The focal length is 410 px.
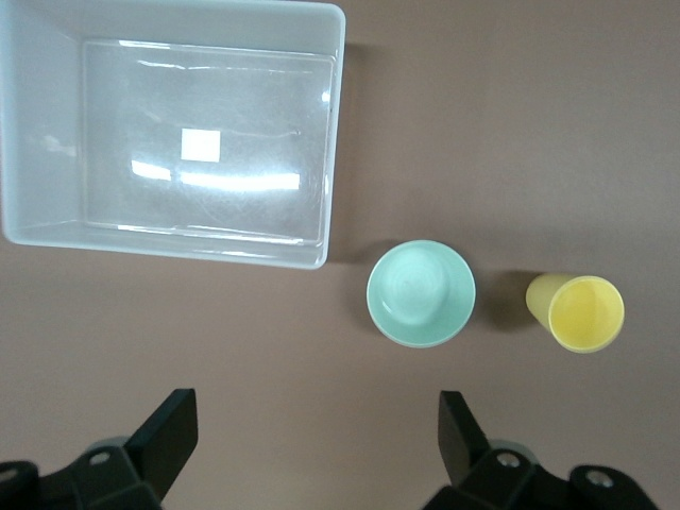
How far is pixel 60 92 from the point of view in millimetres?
451

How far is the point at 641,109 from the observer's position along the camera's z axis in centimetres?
46.2

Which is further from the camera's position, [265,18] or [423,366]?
[423,366]

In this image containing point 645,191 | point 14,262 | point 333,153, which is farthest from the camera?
point 14,262

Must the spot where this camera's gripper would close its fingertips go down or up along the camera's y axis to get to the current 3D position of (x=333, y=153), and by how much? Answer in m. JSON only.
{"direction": "up", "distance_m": 0.161}

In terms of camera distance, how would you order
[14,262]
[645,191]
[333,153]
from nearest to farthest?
[333,153], [645,191], [14,262]

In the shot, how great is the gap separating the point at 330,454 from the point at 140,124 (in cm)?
46.9

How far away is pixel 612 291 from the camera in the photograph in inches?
16.37

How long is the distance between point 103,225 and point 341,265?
0.294m

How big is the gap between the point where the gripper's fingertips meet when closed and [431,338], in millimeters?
326

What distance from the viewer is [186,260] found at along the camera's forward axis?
50.1 cm

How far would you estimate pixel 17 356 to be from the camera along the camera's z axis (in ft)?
1.719

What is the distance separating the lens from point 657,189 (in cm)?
47.4

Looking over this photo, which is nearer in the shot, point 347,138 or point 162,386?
point 347,138

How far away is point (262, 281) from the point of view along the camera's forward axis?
502 millimetres

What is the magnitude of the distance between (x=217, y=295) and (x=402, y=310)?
0.228 meters

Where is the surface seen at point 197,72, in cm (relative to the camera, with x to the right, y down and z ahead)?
(-16.8, -21.4, 46.9)

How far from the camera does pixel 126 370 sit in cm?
52.3

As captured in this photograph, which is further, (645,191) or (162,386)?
(162,386)

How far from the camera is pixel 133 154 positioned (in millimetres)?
485

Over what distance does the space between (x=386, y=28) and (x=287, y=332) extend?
0.372 meters

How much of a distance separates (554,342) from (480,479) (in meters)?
0.469

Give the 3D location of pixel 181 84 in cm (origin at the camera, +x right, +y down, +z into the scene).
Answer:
(-18.7, -20.2, 47.2)

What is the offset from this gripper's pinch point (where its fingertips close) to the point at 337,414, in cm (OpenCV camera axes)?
(0.3, 13.6, 36.0)

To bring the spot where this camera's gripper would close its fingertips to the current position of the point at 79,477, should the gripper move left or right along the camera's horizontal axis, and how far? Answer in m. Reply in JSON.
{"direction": "left", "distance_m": 0.053}

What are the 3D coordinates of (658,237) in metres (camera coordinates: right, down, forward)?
(0.372, -0.026, 0.482)

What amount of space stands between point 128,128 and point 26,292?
9.70 inches
